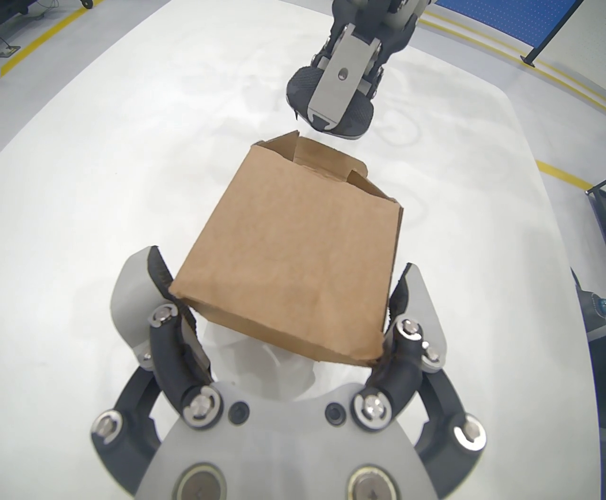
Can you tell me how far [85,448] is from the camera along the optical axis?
0.369 feet

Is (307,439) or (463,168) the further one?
(463,168)

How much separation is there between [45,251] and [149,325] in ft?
0.490

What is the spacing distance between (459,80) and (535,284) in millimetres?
358

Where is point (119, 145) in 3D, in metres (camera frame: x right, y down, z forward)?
(-0.152, -0.097, 0.195)

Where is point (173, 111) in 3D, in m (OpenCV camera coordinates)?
(-0.116, -0.143, 0.220)

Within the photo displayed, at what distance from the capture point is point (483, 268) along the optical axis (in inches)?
8.33

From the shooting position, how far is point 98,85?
21.8 centimetres

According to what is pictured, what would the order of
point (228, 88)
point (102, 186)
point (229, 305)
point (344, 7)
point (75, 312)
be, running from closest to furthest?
1. point (229, 305)
2. point (344, 7)
3. point (75, 312)
4. point (102, 186)
5. point (228, 88)

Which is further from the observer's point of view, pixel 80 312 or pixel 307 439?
pixel 80 312

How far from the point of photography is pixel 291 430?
5.4cm

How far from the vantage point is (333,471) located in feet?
0.155

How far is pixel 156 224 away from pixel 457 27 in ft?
10.597

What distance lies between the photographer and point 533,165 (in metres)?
0.305

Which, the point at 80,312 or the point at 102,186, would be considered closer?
the point at 80,312

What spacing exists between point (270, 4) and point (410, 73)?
0.256m

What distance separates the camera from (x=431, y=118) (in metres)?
0.295

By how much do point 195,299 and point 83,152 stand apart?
209 mm

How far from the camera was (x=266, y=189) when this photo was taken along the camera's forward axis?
10.4cm

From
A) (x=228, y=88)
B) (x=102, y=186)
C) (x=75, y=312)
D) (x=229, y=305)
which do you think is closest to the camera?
(x=229, y=305)

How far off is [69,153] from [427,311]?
0.286 metres

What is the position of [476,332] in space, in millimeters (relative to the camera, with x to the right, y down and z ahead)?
(158, 66, 183)

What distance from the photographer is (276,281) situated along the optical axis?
0.086 m
